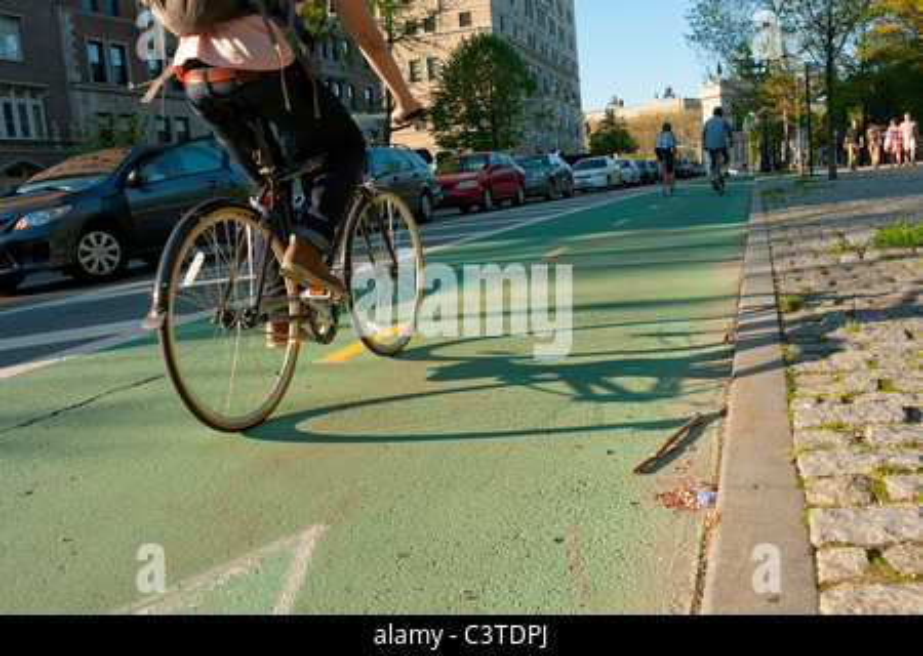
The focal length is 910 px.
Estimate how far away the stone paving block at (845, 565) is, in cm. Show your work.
Opposite edges: (816, 565), (869, 565)
True size ~ 13.0 cm
Size in pixels = 869 - 816 = 53 px
Depth = focal length * true size / size in pixels = 910 * 13.0 / 53 = 223.2 cm
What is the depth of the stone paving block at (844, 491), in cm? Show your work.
Opposite edges: (804, 496), (872, 488)
True size ~ 20.0 cm
Size in pixels = sqrt((872 - 804)**2 + (496 - 488)**2) = 68 px
Depth = focal length * true size / size in pixels = 910 * 20.0 / 68 = 267.6 cm
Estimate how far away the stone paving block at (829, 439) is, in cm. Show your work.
Opposite edges: (793, 443), (857, 438)
True size ~ 22.0 cm
Size in pixels = sqrt((857 - 793)**2 + (443 - 438)**2) = 64 px
Depth = focal length * true size / size in pixels = 910 * 22.0 / 64 = 312.8 cm
